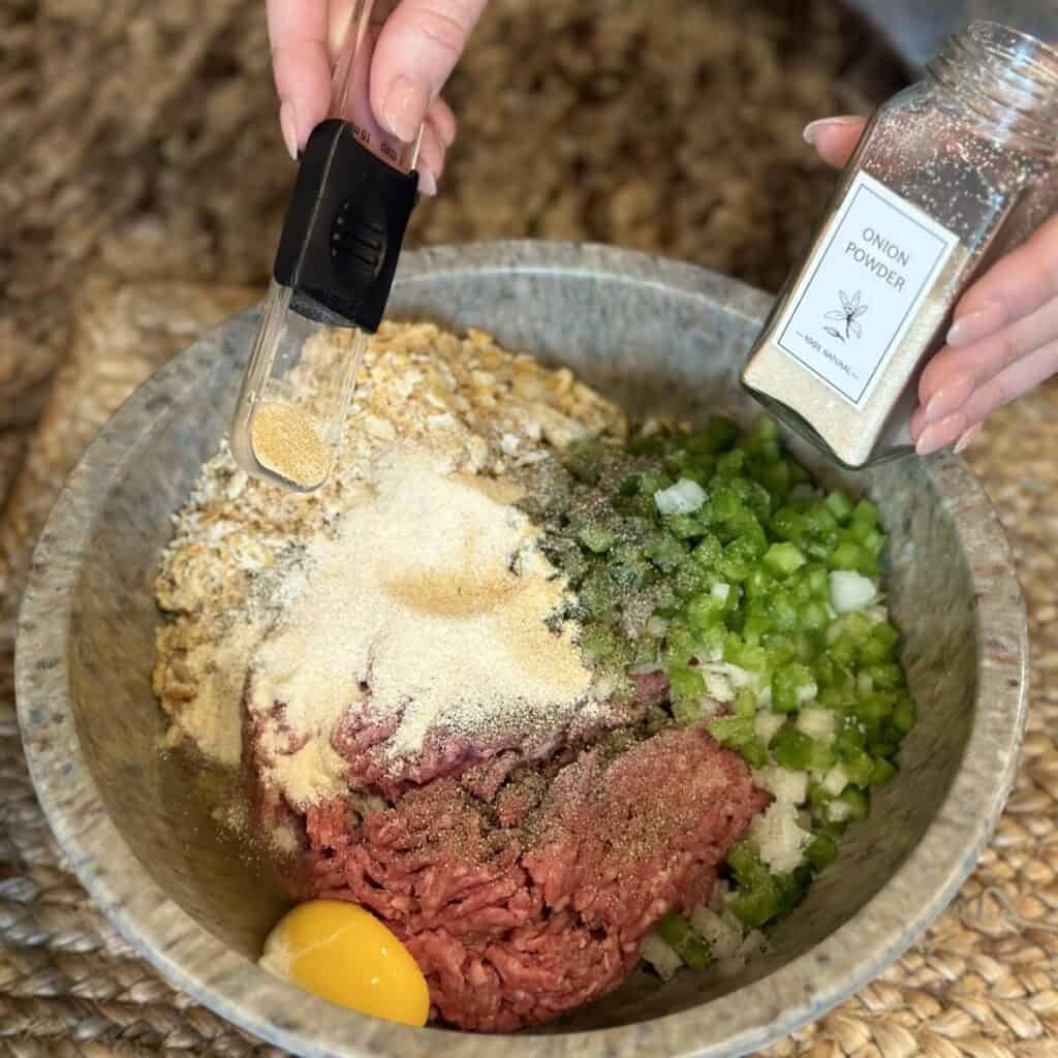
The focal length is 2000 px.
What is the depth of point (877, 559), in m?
0.56
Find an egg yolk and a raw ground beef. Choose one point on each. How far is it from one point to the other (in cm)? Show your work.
Egg yolk: at (348, 962), depth ≈ 46.9 cm
Raw ground beef: at (531, 867), depth ≈ 47.6 cm
Gap in the image plane ≈ 4.8 cm
Depth gap = 47.6 − 46.9 = 0.7 cm
Total distance = √(gap in the image plane² + depth gap²) = √(4.8² + 0.7²) = 4.9 cm
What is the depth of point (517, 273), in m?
0.59
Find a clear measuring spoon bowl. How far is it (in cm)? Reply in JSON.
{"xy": [294, 396], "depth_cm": 52.1}
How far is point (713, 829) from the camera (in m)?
0.50
